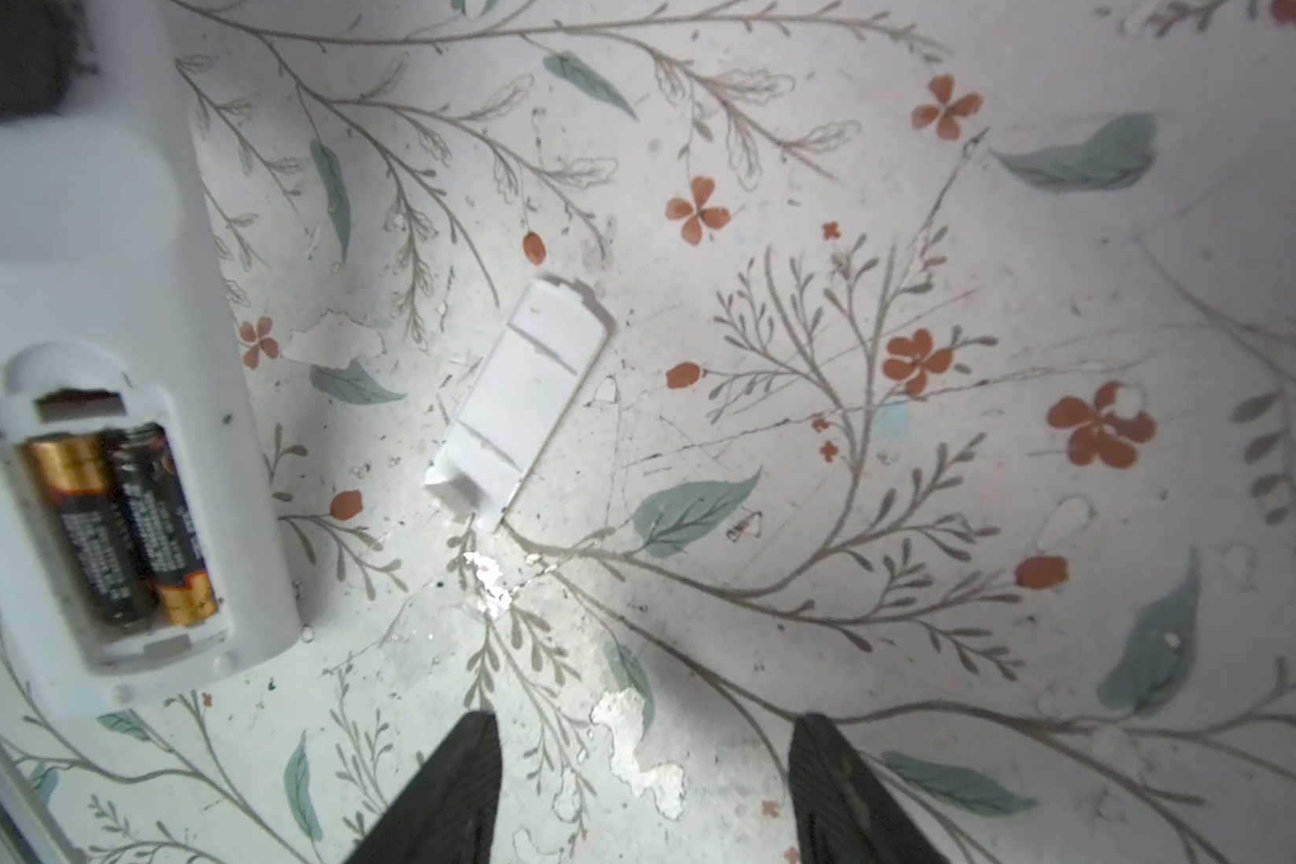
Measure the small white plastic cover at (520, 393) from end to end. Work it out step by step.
Real size ≈ 6.3 cm
Edges: (452, 513), (578, 292)
Size in pixels = sqrt((578 - 452)^2 + (513 - 292)^2) = 254 px
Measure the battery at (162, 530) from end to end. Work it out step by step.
Real size ≈ 4.7 cm
Edges: (130, 429), (192, 624)
Size in pixels = sqrt((192 - 130)^2 + (624 - 429)^2) = 205 px
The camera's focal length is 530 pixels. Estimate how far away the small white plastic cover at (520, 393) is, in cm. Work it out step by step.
Depth = focal length * real size / size in pixels = 530 * 6.3 / 254 = 13.1 cm
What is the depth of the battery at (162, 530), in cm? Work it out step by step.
Depth = focal length * real size / size in pixels = 530 * 4.7 / 205 = 12.2 cm
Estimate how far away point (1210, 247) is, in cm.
10.0
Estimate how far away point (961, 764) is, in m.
0.11
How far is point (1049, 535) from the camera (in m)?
0.11
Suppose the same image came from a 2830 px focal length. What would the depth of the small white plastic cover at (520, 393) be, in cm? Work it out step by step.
Depth = focal length * real size / size in pixels = 2830 * 6.3 / 254 = 70.2 cm
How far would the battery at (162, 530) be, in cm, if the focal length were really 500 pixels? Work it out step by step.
Depth = focal length * real size / size in pixels = 500 * 4.7 / 205 = 11.5 cm
